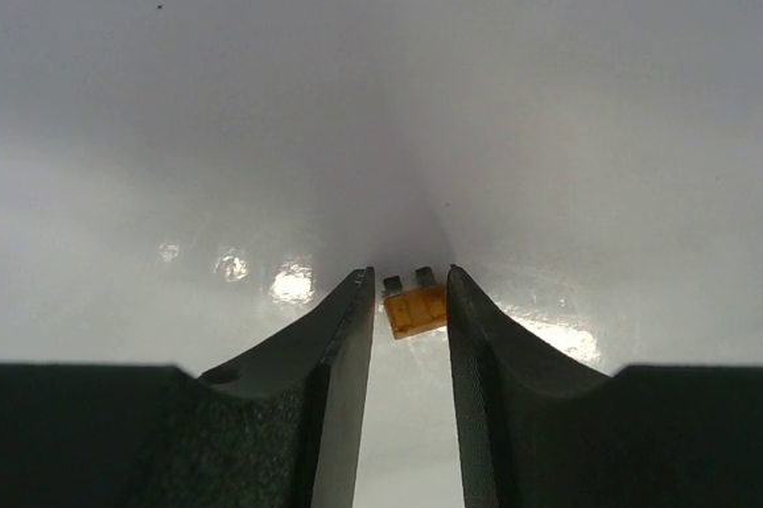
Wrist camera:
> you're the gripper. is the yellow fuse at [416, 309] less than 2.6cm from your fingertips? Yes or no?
Yes.
